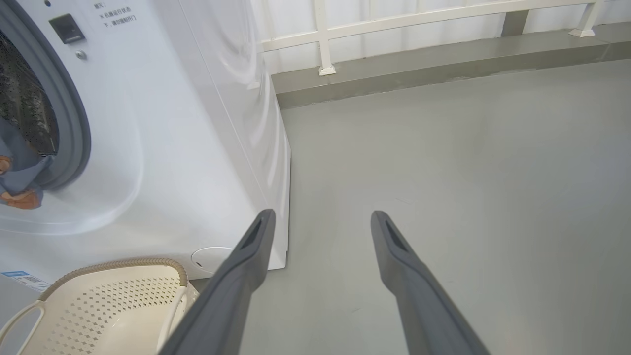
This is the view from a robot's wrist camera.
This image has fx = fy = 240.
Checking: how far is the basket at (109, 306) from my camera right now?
about 444 mm
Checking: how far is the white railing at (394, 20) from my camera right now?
about 903 mm
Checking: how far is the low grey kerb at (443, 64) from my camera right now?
about 900 mm
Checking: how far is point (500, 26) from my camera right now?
about 1019 mm
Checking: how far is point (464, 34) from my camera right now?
about 1029 mm
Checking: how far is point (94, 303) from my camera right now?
about 430 mm
